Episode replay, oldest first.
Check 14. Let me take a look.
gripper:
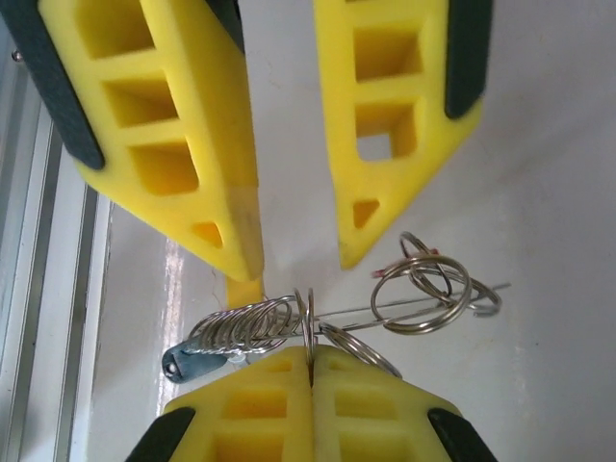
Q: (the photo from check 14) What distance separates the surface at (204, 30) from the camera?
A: That's 2.8 inches.
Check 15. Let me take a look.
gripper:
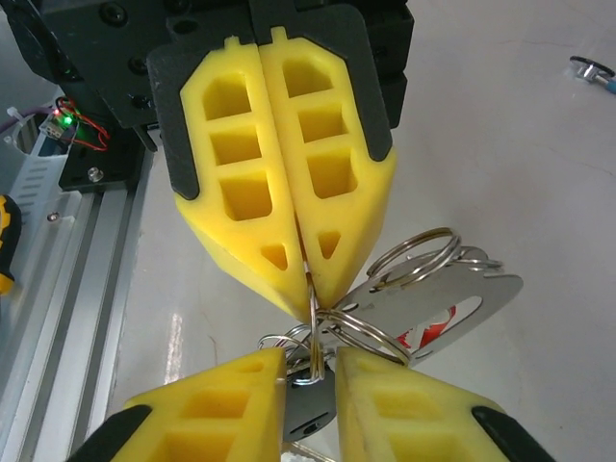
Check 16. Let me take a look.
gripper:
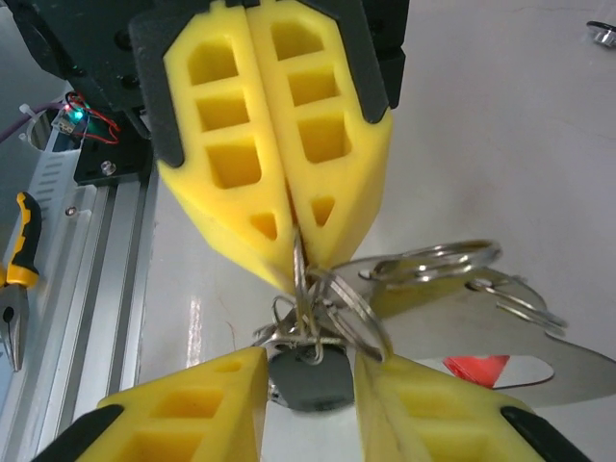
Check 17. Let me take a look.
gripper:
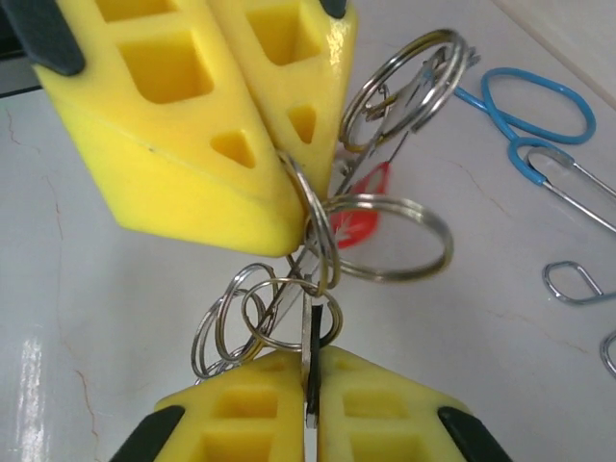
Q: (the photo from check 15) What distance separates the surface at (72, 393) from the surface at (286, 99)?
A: Just about 9.9 inches.
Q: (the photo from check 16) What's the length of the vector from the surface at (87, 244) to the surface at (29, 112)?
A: ~7.9 inches
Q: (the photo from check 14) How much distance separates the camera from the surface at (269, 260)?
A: The surface at (269, 260) sits about 9.5 inches away.
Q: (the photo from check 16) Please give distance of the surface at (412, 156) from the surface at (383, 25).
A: It's about 8.7 inches.
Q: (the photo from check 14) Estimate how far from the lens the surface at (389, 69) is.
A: It's 2.7 inches away.
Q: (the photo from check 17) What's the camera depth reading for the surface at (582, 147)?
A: It's 17.0 inches away.
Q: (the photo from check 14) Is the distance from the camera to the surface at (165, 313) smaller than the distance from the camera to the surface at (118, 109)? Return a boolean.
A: False
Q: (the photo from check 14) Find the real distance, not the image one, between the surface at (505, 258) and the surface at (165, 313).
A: Close to 8.6 inches.
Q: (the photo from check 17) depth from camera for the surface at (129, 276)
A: Its depth is about 9.9 inches.
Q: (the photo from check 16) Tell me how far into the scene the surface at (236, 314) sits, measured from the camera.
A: Approximately 10.6 inches.
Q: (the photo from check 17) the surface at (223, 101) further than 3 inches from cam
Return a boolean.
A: False
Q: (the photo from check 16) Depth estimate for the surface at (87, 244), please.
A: About 12.4 inches.
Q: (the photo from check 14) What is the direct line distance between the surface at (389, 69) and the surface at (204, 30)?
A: Roughly 1.4 inches.
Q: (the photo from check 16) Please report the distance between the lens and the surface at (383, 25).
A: The surface at (383, 25) sits about 4.8 inches away.
